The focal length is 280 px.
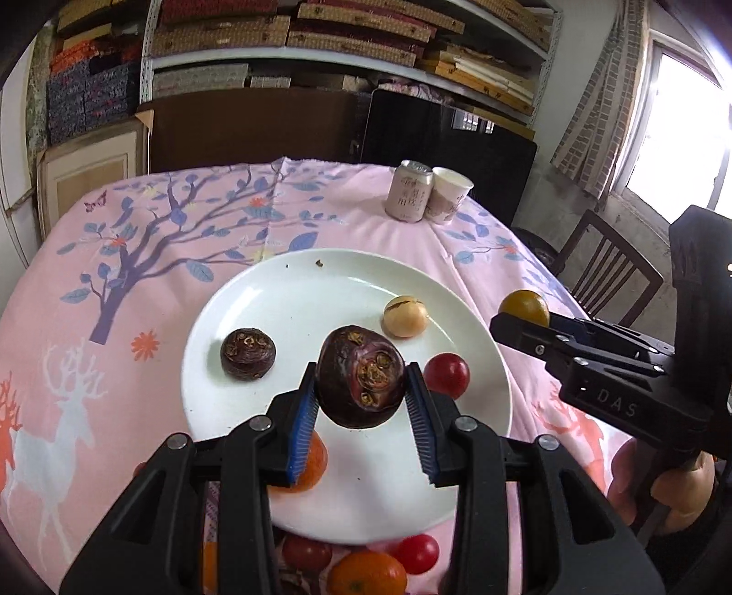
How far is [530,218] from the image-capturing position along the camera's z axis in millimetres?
1412

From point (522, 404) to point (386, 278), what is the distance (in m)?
0.19

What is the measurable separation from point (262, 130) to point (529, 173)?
137.6 cm

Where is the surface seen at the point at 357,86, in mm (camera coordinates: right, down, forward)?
(-20, -934, 965)

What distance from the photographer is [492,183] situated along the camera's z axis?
125.5cm

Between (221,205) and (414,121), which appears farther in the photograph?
(414,121)

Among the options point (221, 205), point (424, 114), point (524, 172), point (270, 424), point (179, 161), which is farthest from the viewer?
point (524, 172)

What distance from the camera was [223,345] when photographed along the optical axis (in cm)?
18.7

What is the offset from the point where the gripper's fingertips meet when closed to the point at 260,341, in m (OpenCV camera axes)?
(-0.075, -0.005, 0.067)

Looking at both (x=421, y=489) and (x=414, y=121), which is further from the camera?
(x=414, y=121)

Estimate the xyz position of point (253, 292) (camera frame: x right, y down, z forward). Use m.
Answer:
(-0.096, -0.008, 0.237)

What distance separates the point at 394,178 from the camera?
0.42m

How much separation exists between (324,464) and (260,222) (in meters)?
0.33

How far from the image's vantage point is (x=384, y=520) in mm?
135

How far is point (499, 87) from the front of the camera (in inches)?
37.77

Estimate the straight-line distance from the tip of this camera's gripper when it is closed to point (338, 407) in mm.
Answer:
31

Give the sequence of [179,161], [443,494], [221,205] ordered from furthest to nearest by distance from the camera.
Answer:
[179,161], [221,205], [443,494]

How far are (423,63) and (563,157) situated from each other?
86.0 cm

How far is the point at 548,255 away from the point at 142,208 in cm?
163.0

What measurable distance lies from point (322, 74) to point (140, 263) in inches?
43.73

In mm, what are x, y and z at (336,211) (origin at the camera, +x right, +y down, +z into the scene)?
(-39, -139, 420)

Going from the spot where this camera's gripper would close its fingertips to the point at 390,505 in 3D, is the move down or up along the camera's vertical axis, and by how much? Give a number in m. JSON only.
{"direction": "down", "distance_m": 0.100}

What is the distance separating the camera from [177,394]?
0.18m

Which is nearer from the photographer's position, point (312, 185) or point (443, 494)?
point (443, 494)

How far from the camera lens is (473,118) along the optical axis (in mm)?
1005

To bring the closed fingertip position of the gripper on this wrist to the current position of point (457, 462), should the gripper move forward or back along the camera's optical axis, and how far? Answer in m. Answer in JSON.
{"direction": "back", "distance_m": 0.066}

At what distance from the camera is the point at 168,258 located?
274 millimetres
